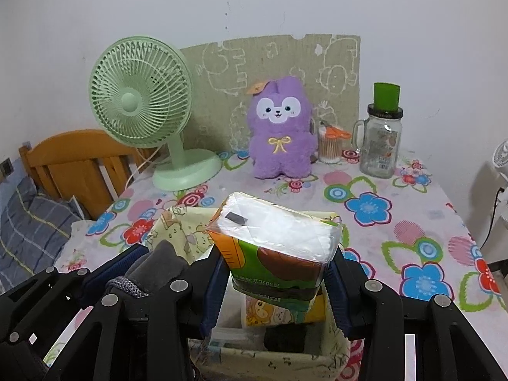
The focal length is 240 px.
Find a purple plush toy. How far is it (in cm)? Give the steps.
Location: (282, 144)
Endpoints: (250, 129), (309, 126)
Span in pixels = √((309 - 250)² + (129 - 126)²) = 59 px
True span ≈ 12.1 cm
Distance from the camera = focal length × true span / span in pixels = 240 × 12.1 / 59 = 49.2 cm
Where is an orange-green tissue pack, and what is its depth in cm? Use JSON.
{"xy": [276, 250], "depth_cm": 9.0}
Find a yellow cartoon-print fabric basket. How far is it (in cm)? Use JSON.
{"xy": [181, 226], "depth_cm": 26.9}
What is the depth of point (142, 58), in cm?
31.1
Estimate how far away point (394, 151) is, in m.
0.423
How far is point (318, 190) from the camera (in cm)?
44.4
